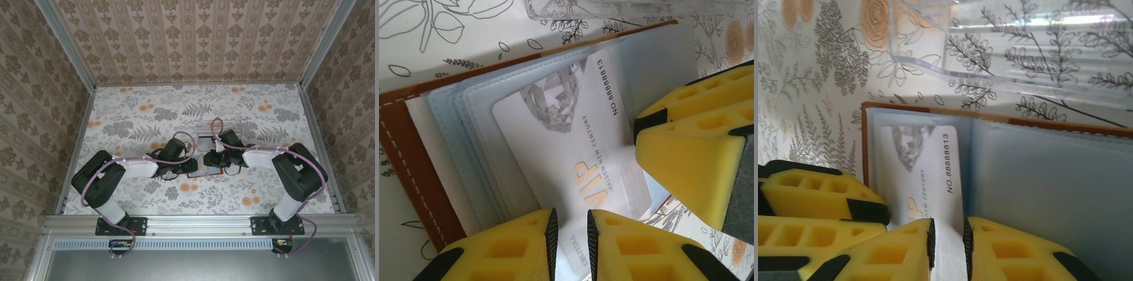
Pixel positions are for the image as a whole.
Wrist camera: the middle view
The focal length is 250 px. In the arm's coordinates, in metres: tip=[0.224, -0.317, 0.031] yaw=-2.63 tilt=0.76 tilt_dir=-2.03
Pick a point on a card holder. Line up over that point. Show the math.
Card holder: at (403, 149)
Going straight down, the gripper lands at: (566, 216)
Offset right in the picture ~ -0.052 m
Offset up in the picture ~ 0.030 m
Picture right, in the arm's axes = (cos(yaw), sin(yaw)) = (cos(-2.63), sin(-2.63)) = (-0.872, -0.490)
Picture up, in the arm's axes = (-sin(yaw), cos(yaw)) = (0.490, -0.872)
Move = offset right * picture right + offset up * picture up = -0.052 * (-0.872, -0.490) + 0.030 * (0.490, -0.872) = (0.060, -0.001) m
Target = tip + move = (0.224, -0.317) + (0.060, -0.001) = (0.284, -0.318) m
Distance to move = sqrt(0.060**2 + (-0.001)**2) = 0.060 m
Already lined up (within 0.02 m)? 0.060 >= 0.02, so no
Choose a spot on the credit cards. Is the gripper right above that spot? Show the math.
Credit cards: at (572, 142)
Going straight down, the gripper lands at: (566, 216)
Offset right in the picture ~ 0.003 m
Offset up in the picture ~ 0.029 m
Picture right, in the arm's axes = (cos(yaw), sin(yaw)) = (cos(-2.63), sin(-2.63)) = (-0.872, -0.490)
Picture up, in the arm's axes = (-sin(yaw), cos(yaw)) = (0.490, -0.872)
Move = offset right * picture right + offset up * picture up = 0.003 * (-0.872, -0.490) + 0.029 * (0.490, -0.872) = (0.012, -0.027) m
Target = tip + move = (0.224, -0.317) + (0.012, -0.027) = (0.236, -0.344) m
Distance to move = sqrt(0.012**2 + (-0.027)**2) = 0.030 m
Lined up (within 0.02 m)? 0.030 >= 0.02, so no
